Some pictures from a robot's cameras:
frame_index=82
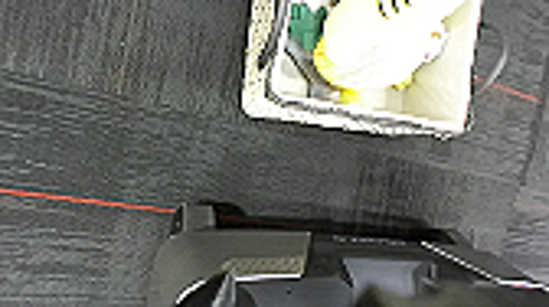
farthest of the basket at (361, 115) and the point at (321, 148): The point at (321, 148).
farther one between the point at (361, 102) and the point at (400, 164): The point at (400, 164).
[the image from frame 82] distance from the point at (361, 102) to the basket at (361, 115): 0.046 m.
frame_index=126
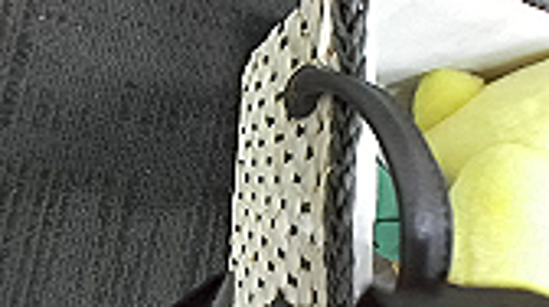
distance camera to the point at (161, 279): 0.253 m.
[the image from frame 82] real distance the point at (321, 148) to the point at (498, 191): 0.576 m.
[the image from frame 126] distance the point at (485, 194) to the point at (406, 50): 0.129 m.
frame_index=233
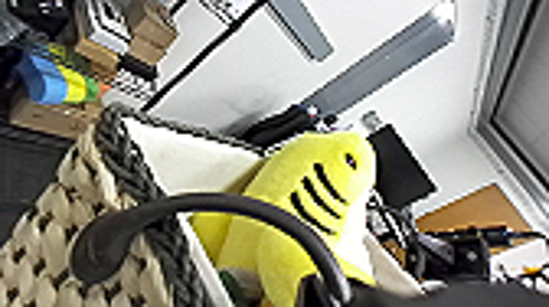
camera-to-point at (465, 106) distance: 3.314 m.
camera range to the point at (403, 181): 2.048 m.
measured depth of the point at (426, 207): 4.227 m.
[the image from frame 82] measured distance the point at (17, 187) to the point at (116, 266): 0.208 m.
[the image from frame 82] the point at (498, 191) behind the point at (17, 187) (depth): 0.351 m.
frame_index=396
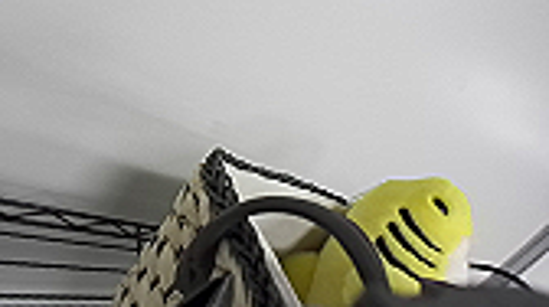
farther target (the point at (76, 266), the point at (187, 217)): The point at (76, 266).
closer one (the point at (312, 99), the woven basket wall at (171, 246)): The woven basket wall at (171, 246).
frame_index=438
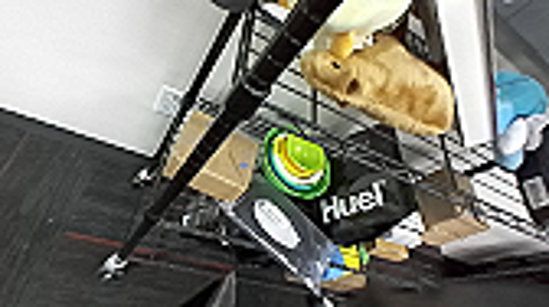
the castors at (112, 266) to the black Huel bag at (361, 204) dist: 0.780 m.
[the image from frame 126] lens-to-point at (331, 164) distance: 0.135 m.
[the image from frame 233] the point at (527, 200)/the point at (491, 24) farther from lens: The point at (527, 200).
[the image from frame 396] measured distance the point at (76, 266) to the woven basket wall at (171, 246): 0.319 m.
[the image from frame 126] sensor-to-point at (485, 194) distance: 0.157 m.
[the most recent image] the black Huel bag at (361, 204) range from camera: 0.714 m.
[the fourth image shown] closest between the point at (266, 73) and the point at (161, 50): The point at (161, 50).
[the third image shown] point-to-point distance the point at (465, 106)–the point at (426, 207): 1.584 m.
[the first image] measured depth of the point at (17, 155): 0.473 m.
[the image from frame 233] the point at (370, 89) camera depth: 2.322 m.
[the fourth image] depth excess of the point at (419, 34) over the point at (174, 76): 0.103 m.
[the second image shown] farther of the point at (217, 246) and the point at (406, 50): The point at (217, 246).
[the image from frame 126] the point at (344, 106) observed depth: 0.134 m.
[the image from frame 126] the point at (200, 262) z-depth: 0.266 m.
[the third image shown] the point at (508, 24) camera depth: 2.175 m.
